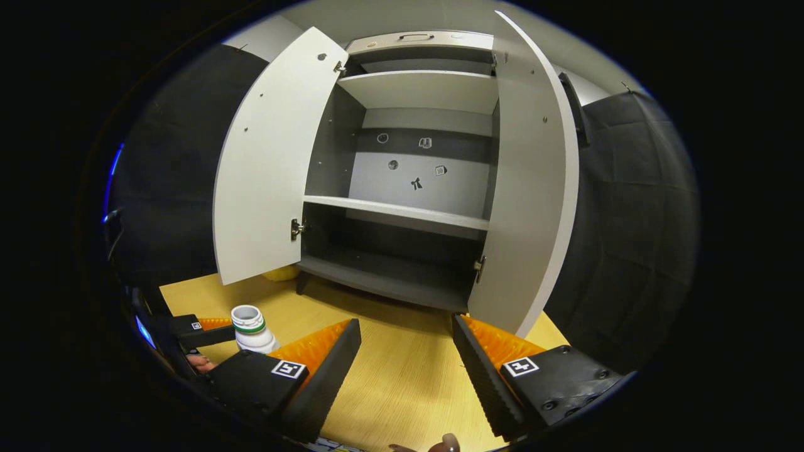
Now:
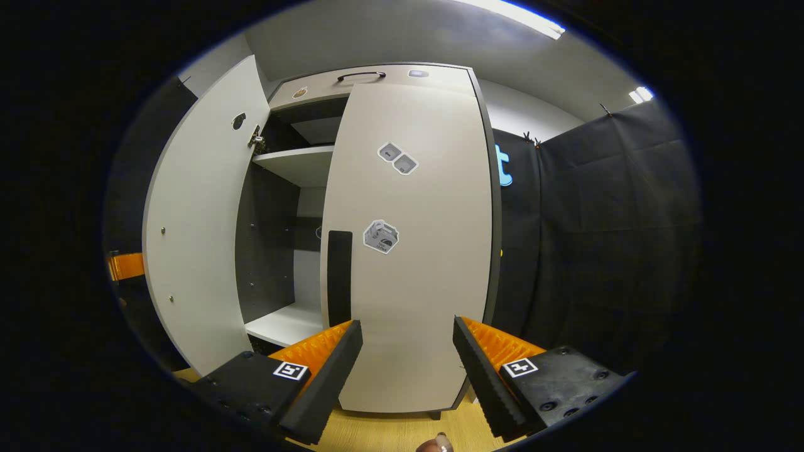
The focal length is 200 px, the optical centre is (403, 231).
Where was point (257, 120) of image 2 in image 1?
[338, 58]
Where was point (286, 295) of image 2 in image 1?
[344, 191]
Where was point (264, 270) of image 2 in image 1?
[332, 161]
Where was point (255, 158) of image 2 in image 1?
[339, 79]
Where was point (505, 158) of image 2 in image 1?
hidden
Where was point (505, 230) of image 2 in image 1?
hidden
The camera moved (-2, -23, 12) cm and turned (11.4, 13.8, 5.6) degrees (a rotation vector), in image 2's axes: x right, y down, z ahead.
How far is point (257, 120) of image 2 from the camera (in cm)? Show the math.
Match in image 1: (338, 58)
Lens distortion: too large to triangulate
Estimated depth ≈ 29.9 cm
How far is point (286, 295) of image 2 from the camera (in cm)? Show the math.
Match in image 1: (344, 191)
Lens distortion: too large to triangulate
Estimated depth ≈ 52.1 cm
